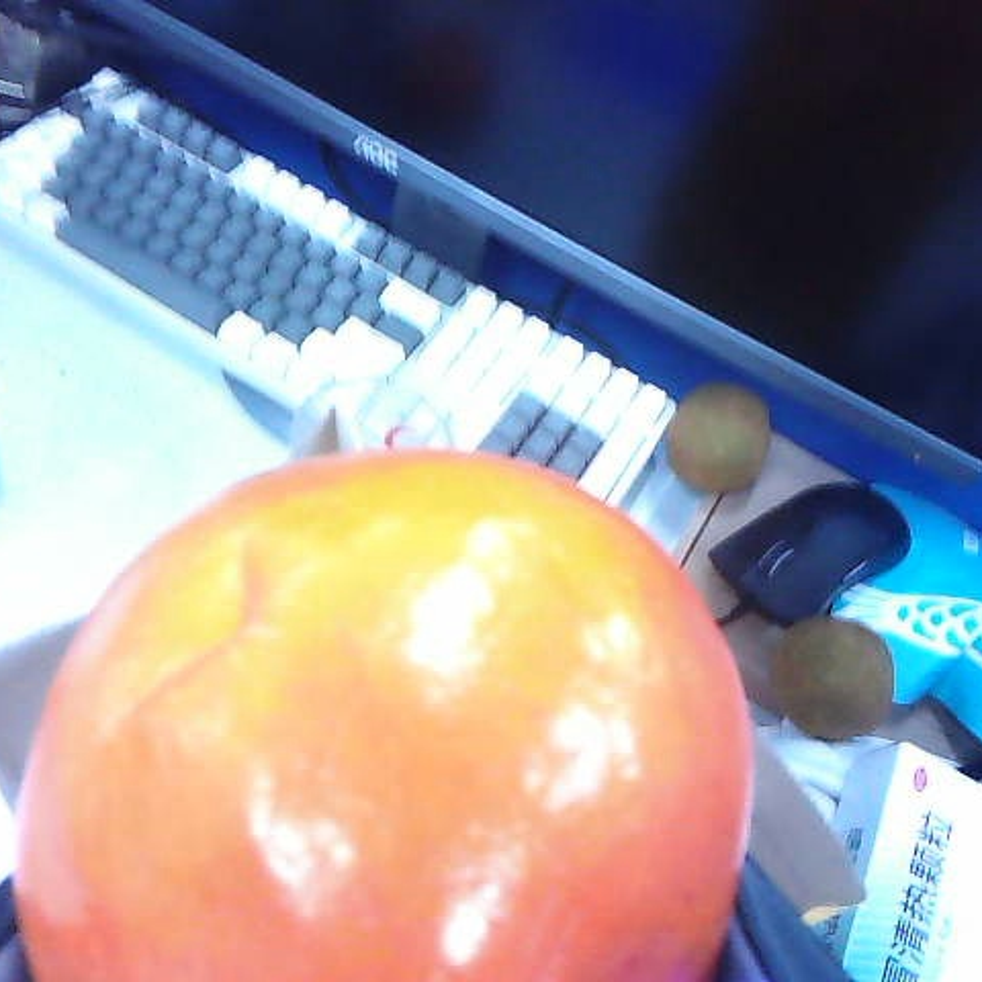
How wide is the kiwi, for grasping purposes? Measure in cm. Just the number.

5.9

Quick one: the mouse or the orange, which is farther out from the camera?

mouse

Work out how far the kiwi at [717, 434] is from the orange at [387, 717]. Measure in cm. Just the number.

49.0

